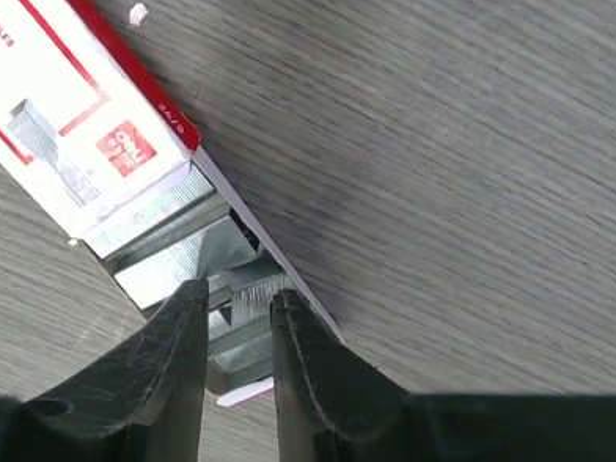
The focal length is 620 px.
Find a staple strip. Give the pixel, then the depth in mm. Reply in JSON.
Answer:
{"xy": [244, 293], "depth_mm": 152}

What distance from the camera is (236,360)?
0.547ft

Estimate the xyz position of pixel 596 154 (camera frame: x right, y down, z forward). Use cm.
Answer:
(6.3, -1.7, 14.2)

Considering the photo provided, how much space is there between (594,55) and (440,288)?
6.4 cm

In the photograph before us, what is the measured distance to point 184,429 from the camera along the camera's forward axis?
10.0 cm

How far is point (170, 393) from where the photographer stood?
82 millimetres

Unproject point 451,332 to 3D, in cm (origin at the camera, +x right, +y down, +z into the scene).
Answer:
(3.8, 2.7, 16.8)

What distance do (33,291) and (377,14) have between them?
0.116m

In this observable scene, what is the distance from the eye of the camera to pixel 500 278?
0.159 m

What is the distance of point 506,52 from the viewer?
0.131 metres

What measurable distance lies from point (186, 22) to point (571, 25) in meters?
0.079

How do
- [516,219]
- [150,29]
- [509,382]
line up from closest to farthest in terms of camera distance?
[150,29], [516,219], [509,382]

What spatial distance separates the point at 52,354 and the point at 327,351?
11.0 centimetres

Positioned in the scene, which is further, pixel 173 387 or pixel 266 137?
pixel 266 137

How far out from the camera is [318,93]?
136 millimetres

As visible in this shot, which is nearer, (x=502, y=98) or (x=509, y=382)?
(x=502, y=98)

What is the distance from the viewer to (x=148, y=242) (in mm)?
147

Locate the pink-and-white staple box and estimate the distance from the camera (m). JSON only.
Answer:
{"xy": [19, 68], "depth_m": 0.122}

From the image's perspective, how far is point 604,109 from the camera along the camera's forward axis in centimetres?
13.7
